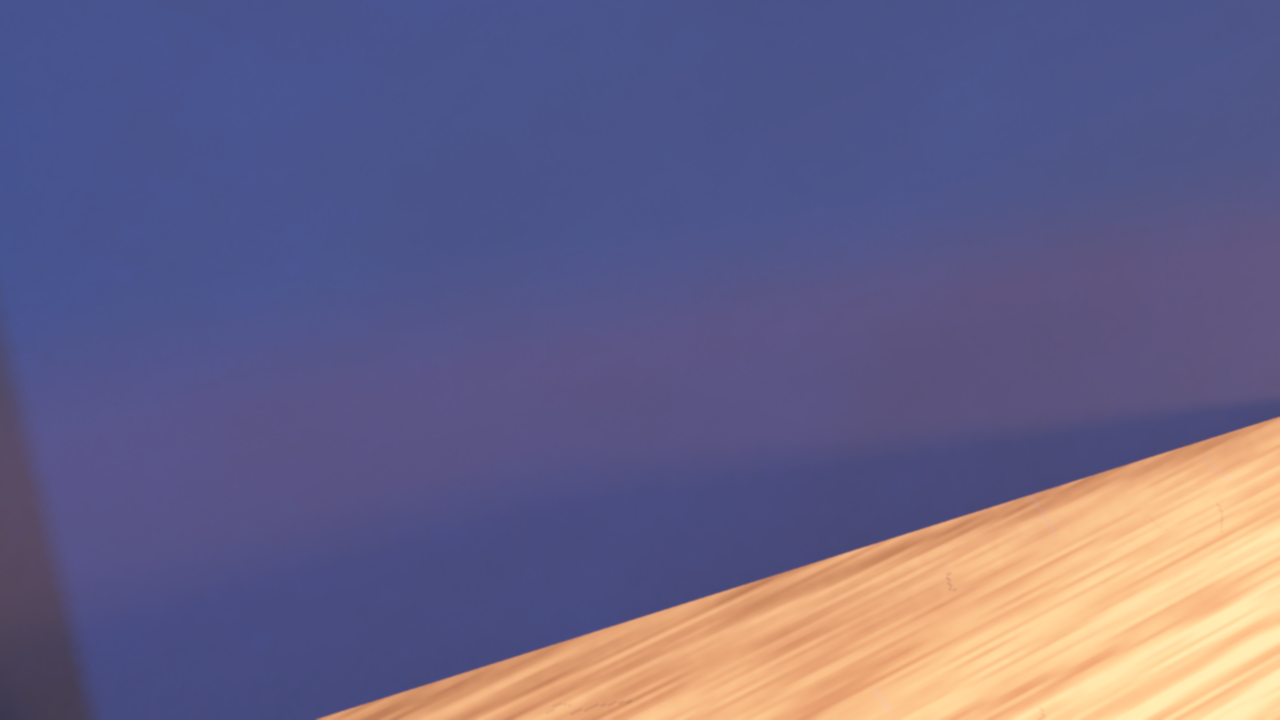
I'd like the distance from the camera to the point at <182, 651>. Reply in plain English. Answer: The depth at the point at <182, 651> is 40.2 cm.
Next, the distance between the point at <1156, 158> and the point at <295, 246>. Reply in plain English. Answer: Straight-line distance, the point at <1156, 158> to the point at <295, 246>: 17.5 cm.
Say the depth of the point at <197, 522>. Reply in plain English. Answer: Along the camera's viewing axis, the point at <197, 522> is 38.1 cm out.
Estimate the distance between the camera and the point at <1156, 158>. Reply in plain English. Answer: The camera's distance to the point at <1156, 158> comes out to 42.3 cm.
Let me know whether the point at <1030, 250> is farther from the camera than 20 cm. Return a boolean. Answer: True
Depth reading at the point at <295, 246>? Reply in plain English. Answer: The range from the camera to the point at <295, 246> is 34.9 cm.
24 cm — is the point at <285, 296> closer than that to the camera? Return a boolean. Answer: False
